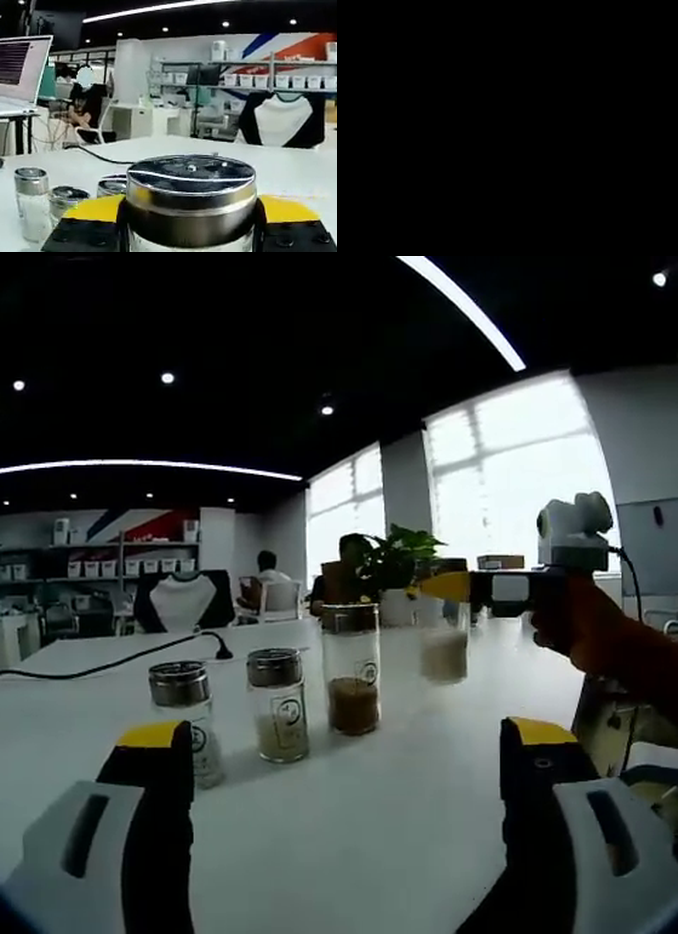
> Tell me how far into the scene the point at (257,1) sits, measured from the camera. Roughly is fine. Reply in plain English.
Close to 4.3 m.
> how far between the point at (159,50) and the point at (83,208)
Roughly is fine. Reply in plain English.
Best guess: 6.2 m.
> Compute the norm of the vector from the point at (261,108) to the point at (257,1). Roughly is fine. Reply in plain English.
Looks like 4.0 m.
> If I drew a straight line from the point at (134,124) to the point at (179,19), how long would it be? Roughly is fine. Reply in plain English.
Looks like 3.0 m.
